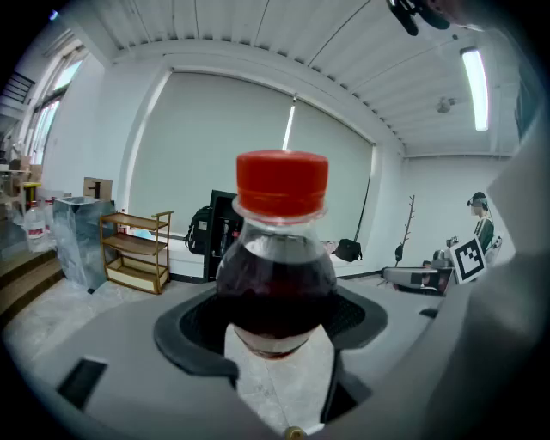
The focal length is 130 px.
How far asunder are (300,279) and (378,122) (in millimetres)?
3079

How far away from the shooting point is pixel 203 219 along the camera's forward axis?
1.202 metres

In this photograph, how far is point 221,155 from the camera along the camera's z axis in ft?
4.350

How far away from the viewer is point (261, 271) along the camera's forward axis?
6.8 centimetres

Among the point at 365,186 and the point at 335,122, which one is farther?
the point at 365,186

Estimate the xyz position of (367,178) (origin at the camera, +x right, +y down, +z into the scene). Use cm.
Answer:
(176.6, -77.4, 210.9)

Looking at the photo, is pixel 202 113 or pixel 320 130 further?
pixel 320 130

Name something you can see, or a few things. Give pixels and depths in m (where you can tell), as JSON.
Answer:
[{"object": "wooden shelf rack", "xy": [137, 248]}, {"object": "open fridge", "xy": [224, 235], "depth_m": 1.029}, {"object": "cola bottle", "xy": [277, 283], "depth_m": 0.066}]

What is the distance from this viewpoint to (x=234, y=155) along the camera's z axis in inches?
54.02

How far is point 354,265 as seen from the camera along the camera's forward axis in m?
2.011

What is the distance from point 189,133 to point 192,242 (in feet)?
3.982

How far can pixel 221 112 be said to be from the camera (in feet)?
3.980

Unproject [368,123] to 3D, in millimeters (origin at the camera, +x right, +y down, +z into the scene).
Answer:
(1636, -1676, 1669)

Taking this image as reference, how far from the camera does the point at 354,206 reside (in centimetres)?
210.7

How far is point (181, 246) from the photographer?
126.5 centimetres

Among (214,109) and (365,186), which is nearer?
(214,109)

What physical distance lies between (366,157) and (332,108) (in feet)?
3.712

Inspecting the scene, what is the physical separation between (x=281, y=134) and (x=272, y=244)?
1.813 metres
